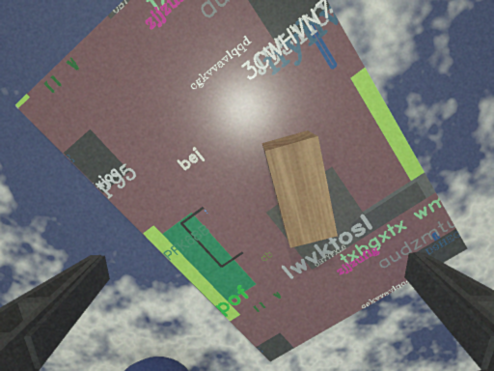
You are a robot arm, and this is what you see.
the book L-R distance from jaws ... Left: 1 in.
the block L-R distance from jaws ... Right: 1 in.
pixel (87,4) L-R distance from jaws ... Left: 3 in.
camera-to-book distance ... 6 in.
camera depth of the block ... 5 in.
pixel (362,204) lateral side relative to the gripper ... Right.
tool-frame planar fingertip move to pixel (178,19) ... Left: 1 in and up: 3 in.
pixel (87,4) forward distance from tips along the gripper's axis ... 3 in.
